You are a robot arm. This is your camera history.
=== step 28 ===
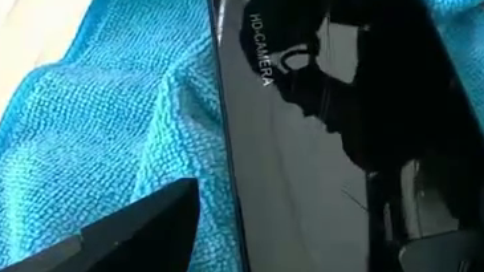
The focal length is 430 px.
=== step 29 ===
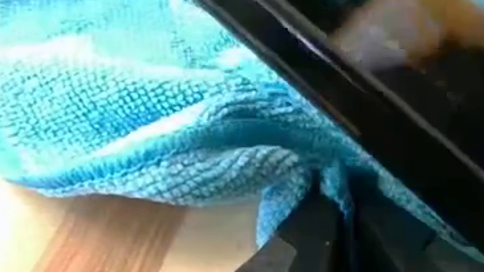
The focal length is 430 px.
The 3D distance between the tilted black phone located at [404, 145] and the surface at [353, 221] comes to 0.8 inches.
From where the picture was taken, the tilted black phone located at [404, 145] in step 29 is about 3.1 inches away.
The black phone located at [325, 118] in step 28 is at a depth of 4.7 inches.
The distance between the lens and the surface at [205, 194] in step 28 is 4.9 inches.
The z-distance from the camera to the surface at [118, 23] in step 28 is 7.1 inches.
